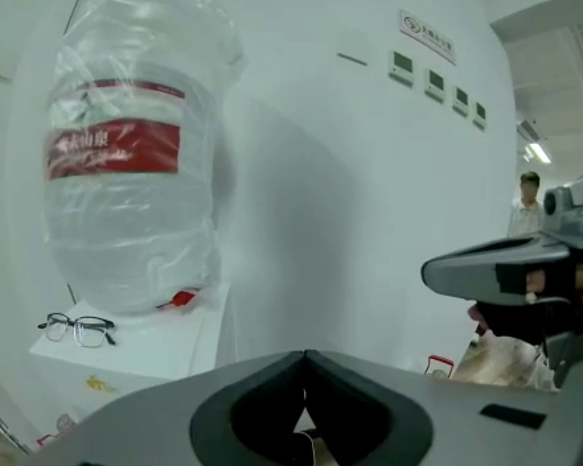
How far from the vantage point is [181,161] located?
0.695 ft

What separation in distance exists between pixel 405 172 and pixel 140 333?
23.83 inches

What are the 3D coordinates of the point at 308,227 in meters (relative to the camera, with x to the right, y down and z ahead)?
(0.037, -0.012, 0.430)

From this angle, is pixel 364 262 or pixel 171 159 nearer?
pixel 171 159

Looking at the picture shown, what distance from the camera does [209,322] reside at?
0.25m

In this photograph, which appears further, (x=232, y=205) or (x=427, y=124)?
(x=427, y=124)

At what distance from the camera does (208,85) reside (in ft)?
0.74

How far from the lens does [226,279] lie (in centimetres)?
41.2

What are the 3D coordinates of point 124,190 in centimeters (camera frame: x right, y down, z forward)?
(-17.1, -4.8, 17.5)

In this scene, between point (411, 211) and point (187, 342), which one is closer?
point (187, 342)

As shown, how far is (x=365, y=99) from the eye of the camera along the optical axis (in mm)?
405

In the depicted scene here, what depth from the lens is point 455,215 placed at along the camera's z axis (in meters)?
0.52

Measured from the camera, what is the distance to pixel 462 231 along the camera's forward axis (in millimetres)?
537

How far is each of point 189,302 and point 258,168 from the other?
0.27m

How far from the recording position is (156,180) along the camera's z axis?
0.19 meters

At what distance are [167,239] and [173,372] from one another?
6.01 inches

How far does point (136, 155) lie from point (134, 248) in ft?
0.34
